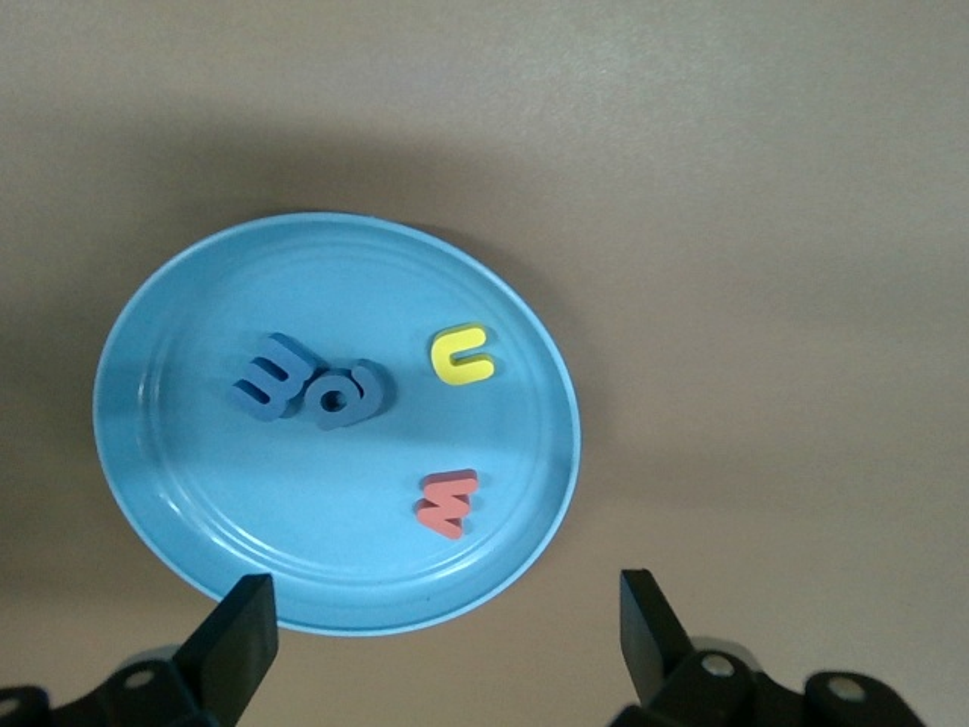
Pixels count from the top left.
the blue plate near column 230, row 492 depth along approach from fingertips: 10.7 cm
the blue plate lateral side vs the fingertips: left
